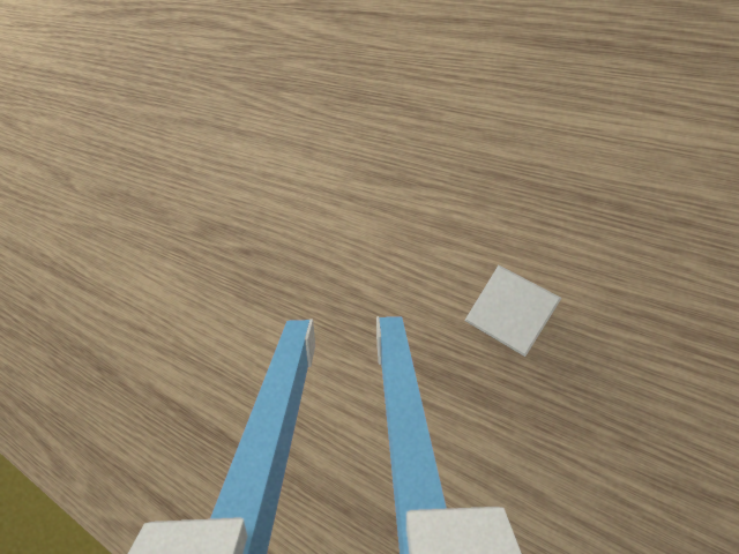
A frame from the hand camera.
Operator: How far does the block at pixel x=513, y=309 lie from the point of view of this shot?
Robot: 179 mm.
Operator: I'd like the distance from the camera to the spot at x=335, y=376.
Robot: 251 mm.
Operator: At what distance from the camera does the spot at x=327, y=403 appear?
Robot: 250 mm.
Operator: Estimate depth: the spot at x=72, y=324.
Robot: 335 mm.
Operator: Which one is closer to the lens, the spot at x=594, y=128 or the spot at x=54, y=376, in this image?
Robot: The spot at x=594, y=128.
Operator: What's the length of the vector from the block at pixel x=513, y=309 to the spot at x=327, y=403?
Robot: 145 mm.
